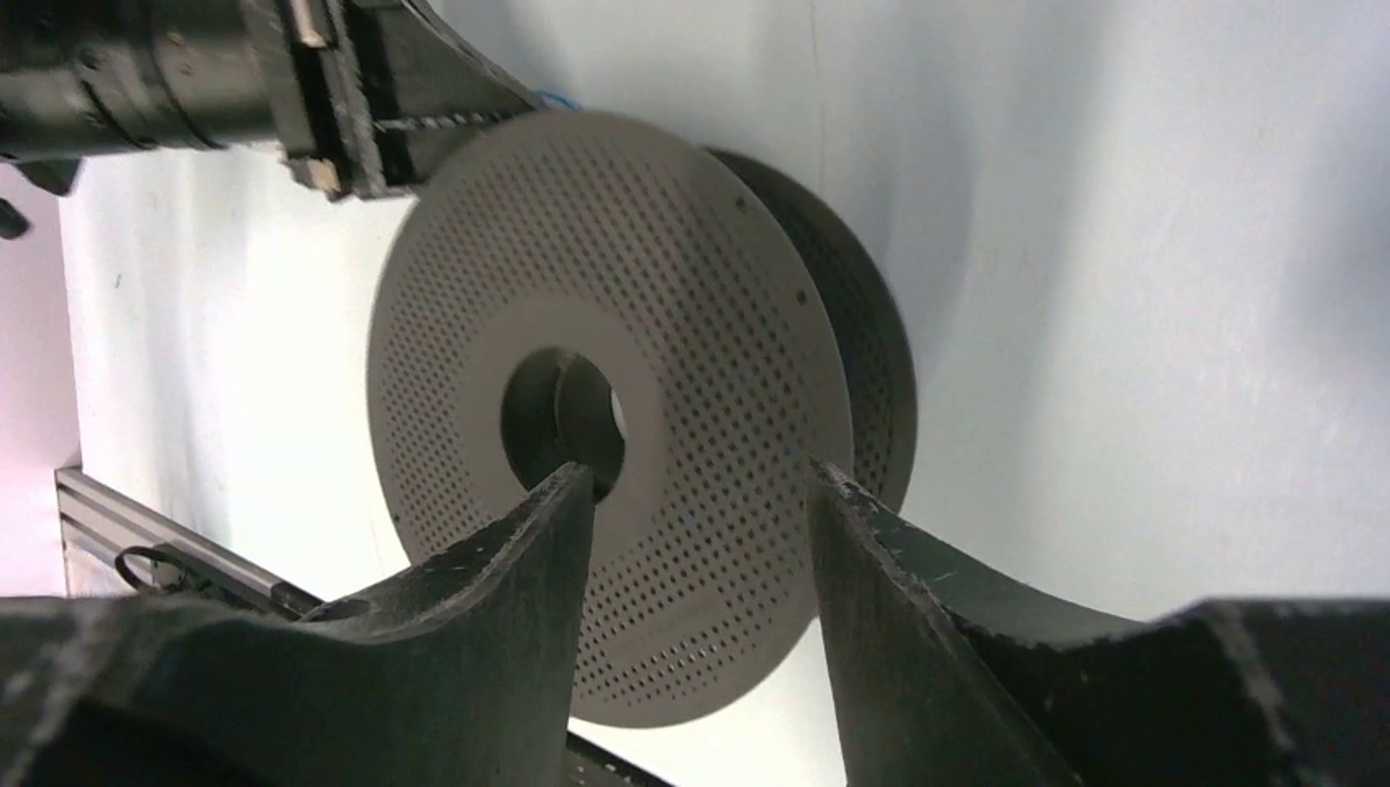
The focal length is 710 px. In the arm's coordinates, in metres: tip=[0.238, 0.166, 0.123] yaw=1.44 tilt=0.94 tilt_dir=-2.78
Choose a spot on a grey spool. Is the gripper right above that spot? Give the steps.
Grey spool: at (595, 269)
Going straight down, the gripper lands at: (803, 443)
Error right in the image ≈ -0.064 m
Error up in the image ≈ 0.049 m
Image right, in the arm's axes = (cos(yaw), sin(yaw)) = (cos(1.44), sin(1.44)) = (0.130, 0.991)
Image up, in the arm's axes = (-sin(yaw), cos(yaw)) = (-0.991, 0.130)
Move = error right * image right + error up * image up = -0.064 * (0.130, 0.991) + 0.049 * (-0.991, 0.130) = (-0.057, -0.057) m
Goal = tip + move = (0.238, 0.166) + (-0.057, -0.057) = (0.181, 0.109) m
Distance to move = sqrt((-0.057)^2 + (-0.057)^2) = 0.081 m
Lined up (within 0.02 m)? 0.081 >= 0.02, so no
